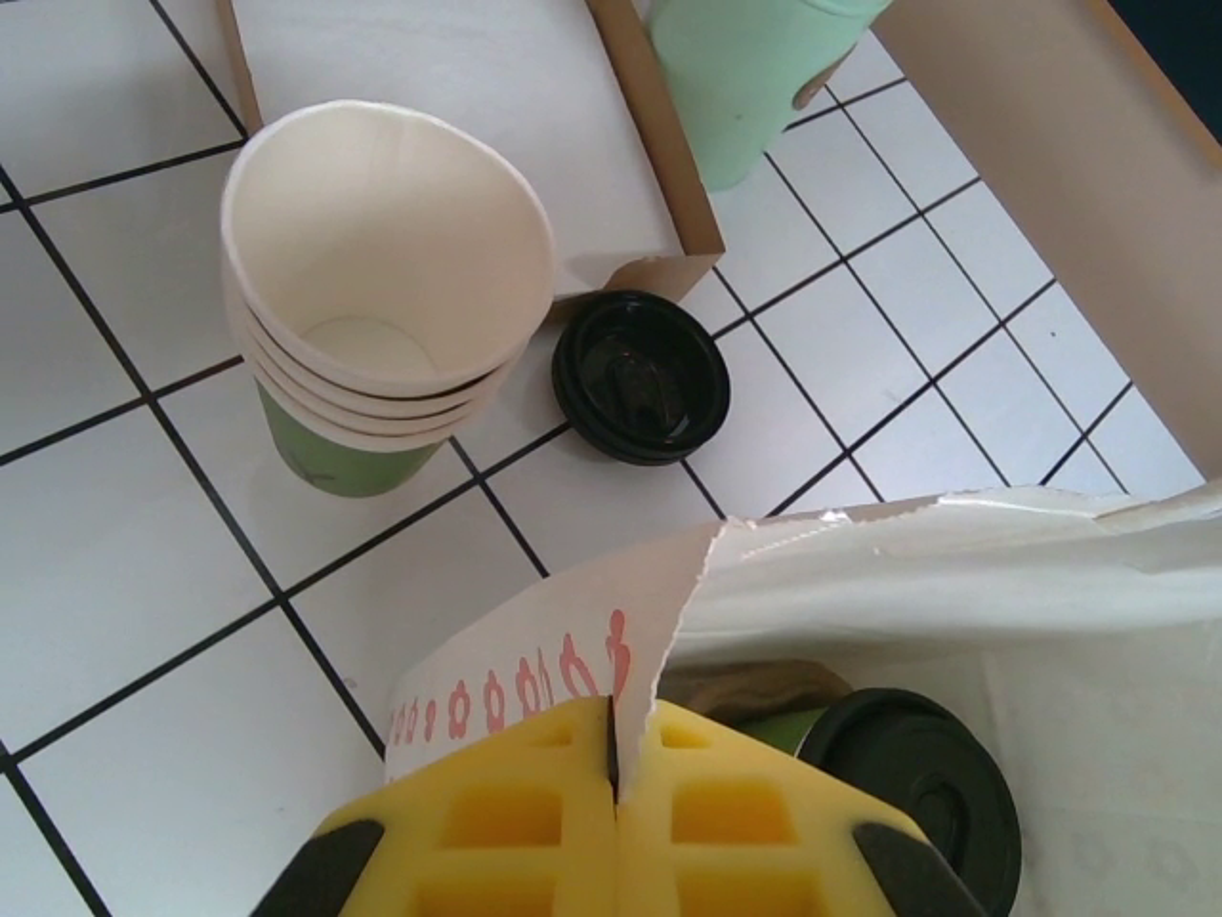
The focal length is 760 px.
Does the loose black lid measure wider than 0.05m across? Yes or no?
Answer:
Yes
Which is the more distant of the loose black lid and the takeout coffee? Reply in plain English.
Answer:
The loose black lid is farther.
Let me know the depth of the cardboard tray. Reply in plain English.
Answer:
Approximately 0.413m.
